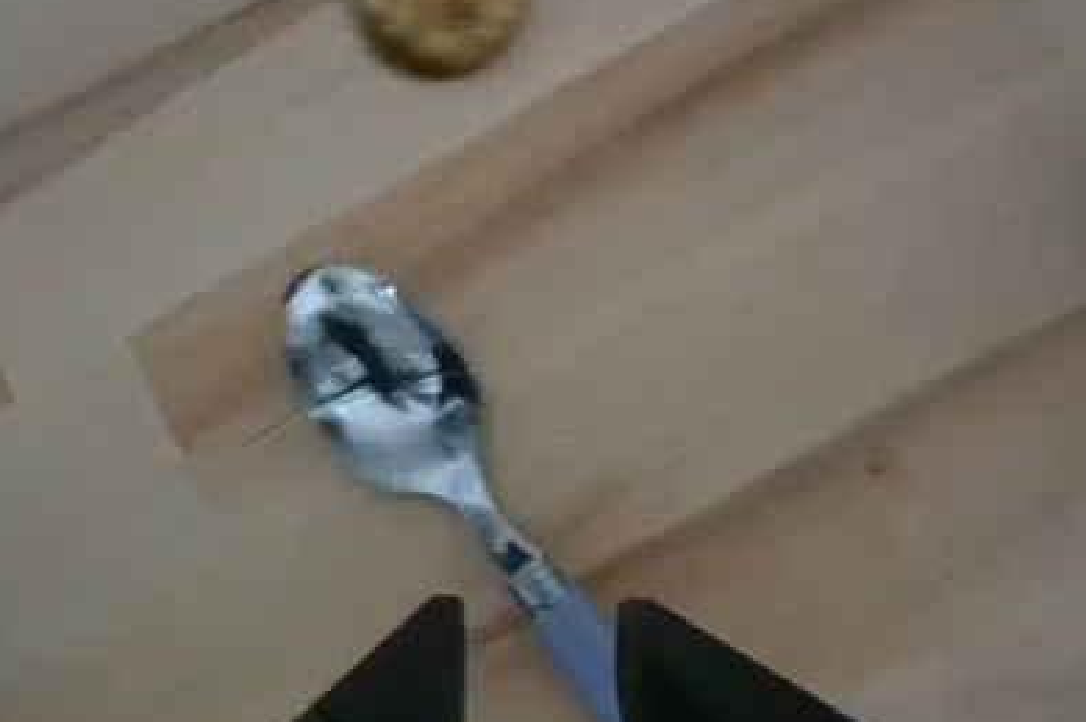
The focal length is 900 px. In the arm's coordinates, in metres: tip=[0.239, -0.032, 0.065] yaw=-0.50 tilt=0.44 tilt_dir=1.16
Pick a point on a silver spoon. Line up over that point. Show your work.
Silver spoon: at (387, 387)
Where the gripper would land: (537, 615)
Offset right in the picture ≈ -0.030 m
Offset up in the picture ≈ 0.047 m
Picture right, in the arm's axes = (cos(yaw), sin(yaw)) = (cos(-0.50), sin(-0.50)) = (0.878, -0.479)
Picture up, in the arm's axes = (-sin(yaw), cos(yaw)) = (0.479, 0.878)
Move = offset right * picture right + offset up * picture up = -0.030 * (0.878, -0.479) + 0.047 * (0.479, 0.878) = (-0.004, 0.056) m
Target = tip + move = (0.239, -0.032) + (-0.004, 0.056) = (0.235, 0.024) m
Length of the move = sqrt((-0.004)^2 + 0.056^2) = 0.056 m
Lined up to begin with (within 0.02 m)? 0.056 >= 0.02, so no
